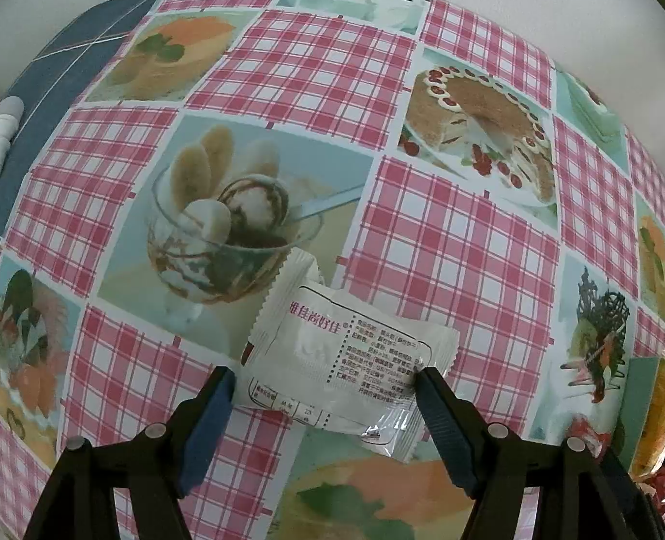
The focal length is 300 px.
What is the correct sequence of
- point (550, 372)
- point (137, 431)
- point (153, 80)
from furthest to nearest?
point (153, 80) → point (550, 372) → point (137, 431)

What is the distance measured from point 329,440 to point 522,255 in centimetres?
14.0

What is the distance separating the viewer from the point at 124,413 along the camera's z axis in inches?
4.20

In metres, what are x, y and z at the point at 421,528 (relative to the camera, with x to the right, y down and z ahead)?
(0.048, 0.131, 0.104)

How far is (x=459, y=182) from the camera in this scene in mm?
148

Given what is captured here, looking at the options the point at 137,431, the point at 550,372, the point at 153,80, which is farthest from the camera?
the point at 153,80

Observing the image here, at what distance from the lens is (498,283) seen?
13.7 cm

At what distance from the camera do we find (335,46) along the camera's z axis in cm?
16.5

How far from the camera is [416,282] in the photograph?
134 millimetres

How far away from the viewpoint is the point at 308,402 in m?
0.110

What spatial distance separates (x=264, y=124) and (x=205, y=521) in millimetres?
212

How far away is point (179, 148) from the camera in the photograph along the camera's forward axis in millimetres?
140

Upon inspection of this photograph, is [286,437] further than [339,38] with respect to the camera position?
No

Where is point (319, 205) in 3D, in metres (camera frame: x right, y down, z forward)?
(-0.006, -0.031, 0.138)

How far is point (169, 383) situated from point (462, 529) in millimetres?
174

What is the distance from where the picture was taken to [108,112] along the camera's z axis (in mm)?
145

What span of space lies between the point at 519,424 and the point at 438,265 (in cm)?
10.0

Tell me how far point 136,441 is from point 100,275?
0.101 m

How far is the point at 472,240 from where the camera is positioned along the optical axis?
0.141m

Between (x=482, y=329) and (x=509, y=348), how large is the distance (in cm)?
2.0

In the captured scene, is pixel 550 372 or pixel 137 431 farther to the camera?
pixel 550 372

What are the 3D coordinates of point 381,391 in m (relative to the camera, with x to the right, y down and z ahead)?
(0.020, 0.049, 0.112)

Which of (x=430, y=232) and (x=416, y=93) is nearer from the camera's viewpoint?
(x=430, y=232)
